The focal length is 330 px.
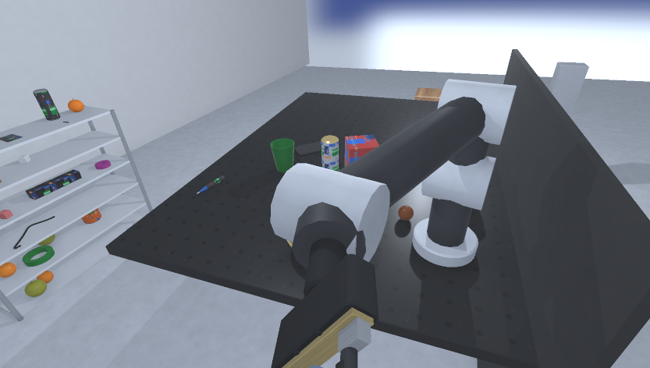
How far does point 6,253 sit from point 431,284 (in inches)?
65.79

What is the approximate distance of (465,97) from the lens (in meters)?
0.582

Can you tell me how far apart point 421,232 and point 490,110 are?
0.319 m

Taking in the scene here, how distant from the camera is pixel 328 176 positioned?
1.311ft

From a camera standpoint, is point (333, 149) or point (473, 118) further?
point (333, 149)

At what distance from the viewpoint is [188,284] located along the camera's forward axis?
1.532 metres

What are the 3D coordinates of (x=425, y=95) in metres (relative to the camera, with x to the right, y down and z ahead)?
(0.687, -0.606, 2.232)

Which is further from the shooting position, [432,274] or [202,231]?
[202,231]

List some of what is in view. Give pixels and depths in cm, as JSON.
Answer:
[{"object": "ball", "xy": [406, 213], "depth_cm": 83.4}, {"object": "cup", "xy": [283, 154], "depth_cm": 104.7}, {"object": "can", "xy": [330, 153], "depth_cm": 98.9}, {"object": "phone", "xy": [308, 149], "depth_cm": 121.8}]

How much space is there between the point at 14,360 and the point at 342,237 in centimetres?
162.5

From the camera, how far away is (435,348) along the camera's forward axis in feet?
4.060

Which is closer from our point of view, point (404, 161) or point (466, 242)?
point (404, 161)

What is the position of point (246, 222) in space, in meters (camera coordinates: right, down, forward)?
(-0.210, 0.103, 0.871)

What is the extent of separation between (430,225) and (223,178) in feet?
2.166

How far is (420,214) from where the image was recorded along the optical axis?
877mm

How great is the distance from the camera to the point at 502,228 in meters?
0.819

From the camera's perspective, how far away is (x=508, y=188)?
3.723ft

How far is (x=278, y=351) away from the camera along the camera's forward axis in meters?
0.294
